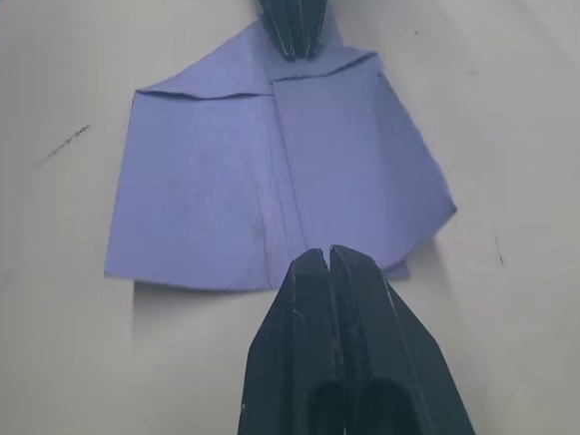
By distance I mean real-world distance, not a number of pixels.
Query: How far are the point at (171, 140) and the point at (415, 78) from each other?
Result: About 93 mm apart.
Query: How far back from the lens is the point at (497, 427)?
Result: 91 mm from the camera.
Query: In terms of distance from the camera, by what margin does the point at (415, 78) exceed the point at (171, 140)?
Result: Roughly 21 mm farther from the camera.
Query: Which is further off, the point at (268, 90) or the point at (126, 315)?
Result: I'd go with the point at (268, 90).
Query: How far off is the point at (178, 119) from whoever took this picture?
Result: Depth: 132 mm.
Query: Could you check if the point at (267, 232) is closer to the camera than 200 mm? (Y/N)
Result: Y
Query: Say how far the point at (126, 315) is from the point at (268, 90).
Result: Roughly 88 mm.
